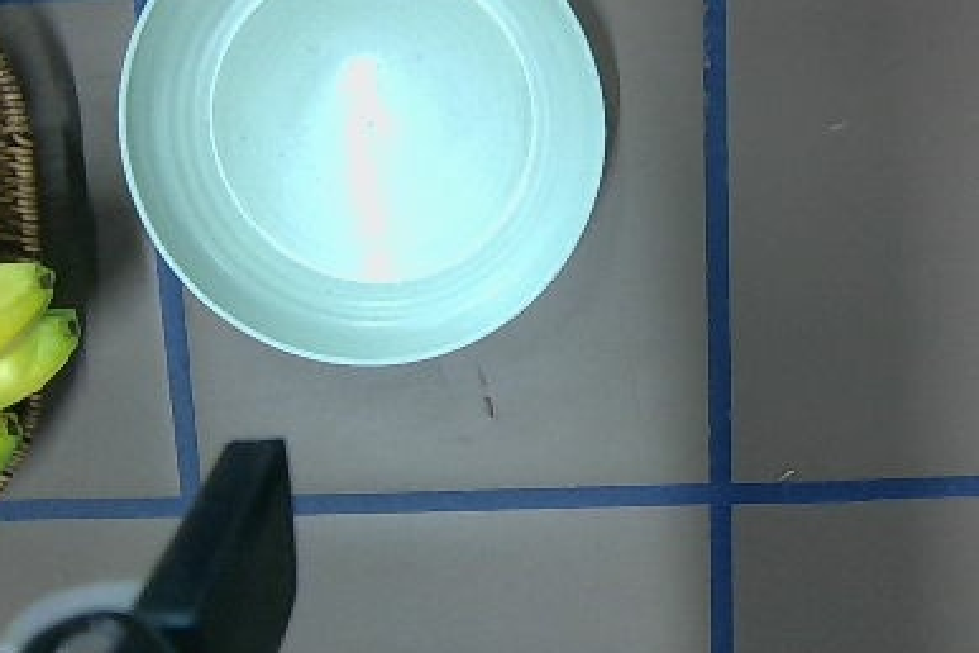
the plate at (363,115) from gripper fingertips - 0.354 meters
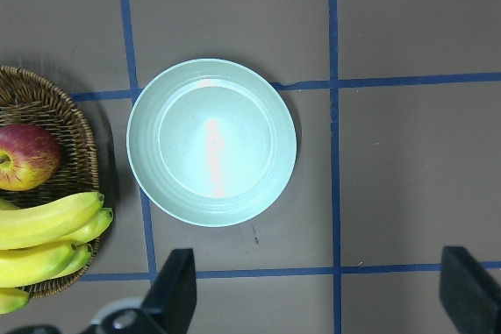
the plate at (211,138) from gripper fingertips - 0.355 meters
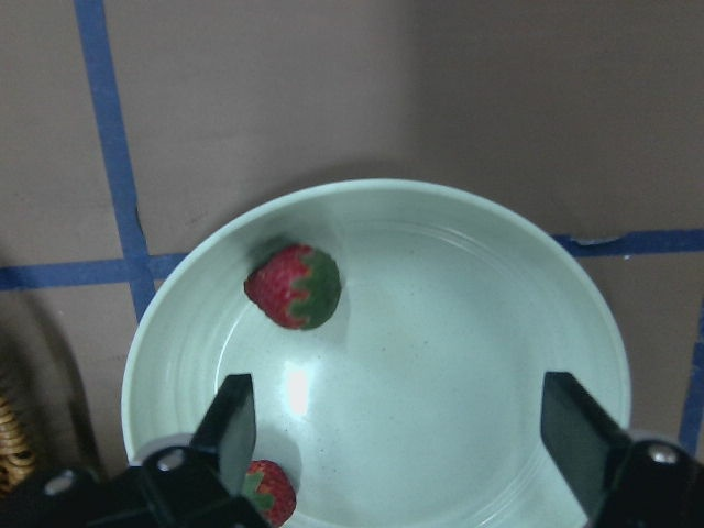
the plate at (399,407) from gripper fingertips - 0.065 meters
